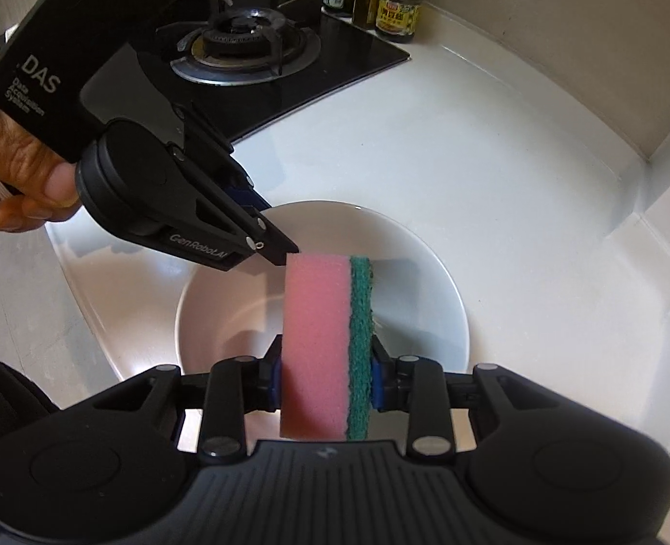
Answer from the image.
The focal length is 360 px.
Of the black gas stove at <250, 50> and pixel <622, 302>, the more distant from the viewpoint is the black gas stove at <250, 50>.
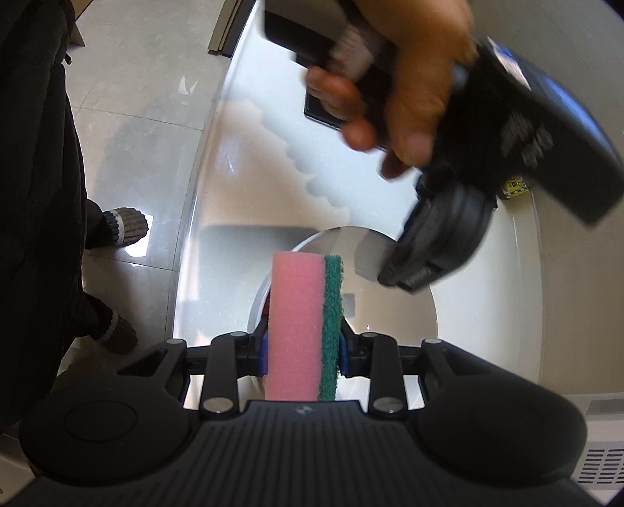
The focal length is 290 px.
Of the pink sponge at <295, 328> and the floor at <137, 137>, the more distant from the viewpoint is the floor.
